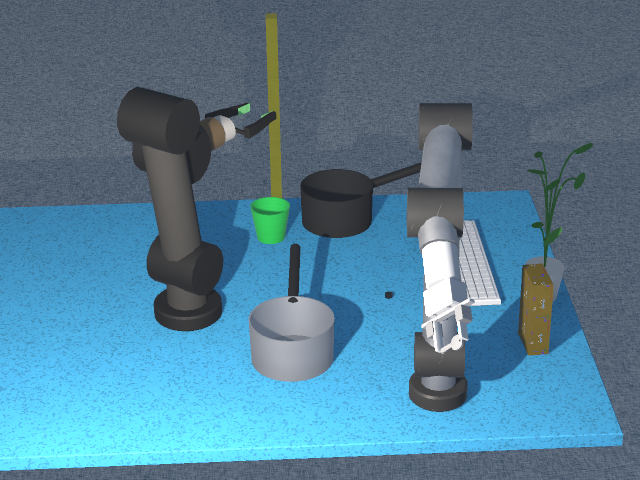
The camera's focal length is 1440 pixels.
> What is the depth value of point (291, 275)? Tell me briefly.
Point (291, 275) sits 2.98 m from the camera.
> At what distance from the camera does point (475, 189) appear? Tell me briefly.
In camera coordinates, point (475, 189) has a depth of 5.28 m.
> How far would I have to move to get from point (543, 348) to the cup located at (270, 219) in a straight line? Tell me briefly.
Between point (543, 348) and the cup located at (270, 219), the distance is 0.72 m.
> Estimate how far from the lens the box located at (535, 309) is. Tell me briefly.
From where the picture was taken, the box located at (535, 309) is about 2.85 m away.
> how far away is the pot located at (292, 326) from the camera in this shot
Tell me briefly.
The camera is separated from the pot located at (292, 326) by 2.96 m.
